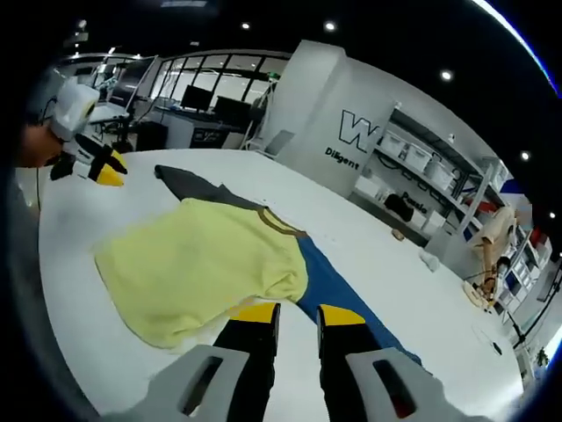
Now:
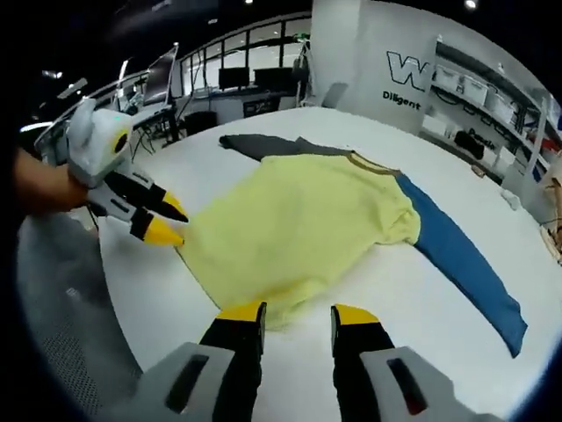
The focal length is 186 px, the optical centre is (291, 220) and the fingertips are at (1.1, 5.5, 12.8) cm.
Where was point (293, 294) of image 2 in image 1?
[177, 322]
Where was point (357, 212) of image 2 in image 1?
[246, 266]
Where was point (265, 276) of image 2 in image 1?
[158, 304]
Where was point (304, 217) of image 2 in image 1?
[196, 263]
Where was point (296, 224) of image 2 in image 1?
[188, 268]
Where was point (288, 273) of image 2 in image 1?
[174, 306]
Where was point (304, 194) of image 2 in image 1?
[204, 241]
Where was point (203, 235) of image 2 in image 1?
[116, 254]
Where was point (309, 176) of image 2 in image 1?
[214, 226]
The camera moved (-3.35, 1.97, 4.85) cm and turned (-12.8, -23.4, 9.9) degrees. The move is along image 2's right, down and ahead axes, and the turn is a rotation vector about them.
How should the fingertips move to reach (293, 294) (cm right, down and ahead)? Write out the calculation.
In image 1: (177, 322)
Lens distortion: too large to triangulate
Depth ≈ 13.4 cm
Right of the camera ≈ 0.2 cm
Down from the camera ≈ 5.6 cm
Offset = (right, down, depth) - fingertips = (0.2, 5.6, 13.4) - (1.1, 5.5, 12.8) = (-0.9, 0.1, 0.6) cm
Between the fingers? maybe
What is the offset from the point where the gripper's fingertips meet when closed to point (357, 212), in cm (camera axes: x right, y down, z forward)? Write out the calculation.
In image 1: (246, 266)
Lens distortion: too large to triangulate
Depth ≈ 21.4 cm
Right of the camera ≈ 8.0 cm
Down from the camera ≈ -1.0 cm
Offset = (right, down, depth) - fingertips = (8.0, -1.0, 21.4) - (1.1, 5.5, 12.8) = (6.9, -6.5, 8.6) cm
Between the fingers? no
